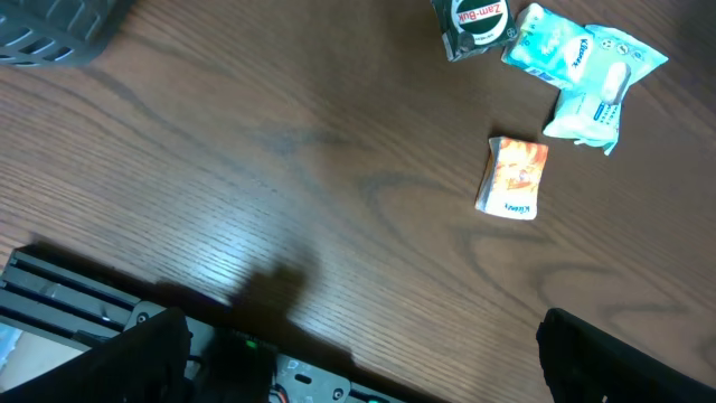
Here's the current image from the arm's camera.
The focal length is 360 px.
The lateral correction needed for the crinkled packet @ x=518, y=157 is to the right.
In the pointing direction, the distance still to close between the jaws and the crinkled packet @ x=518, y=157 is 0.250 m.
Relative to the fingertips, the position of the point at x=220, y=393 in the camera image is lower.
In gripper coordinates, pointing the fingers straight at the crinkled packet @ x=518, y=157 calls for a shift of 0.147 m right and 0.038 m down.
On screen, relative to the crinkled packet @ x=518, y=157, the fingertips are lower.
